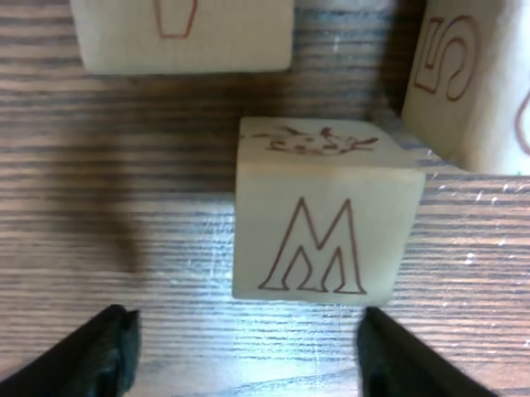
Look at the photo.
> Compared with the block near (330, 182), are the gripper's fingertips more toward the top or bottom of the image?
bottom
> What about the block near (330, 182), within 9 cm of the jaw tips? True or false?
true
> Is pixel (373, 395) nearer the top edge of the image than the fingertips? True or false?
false
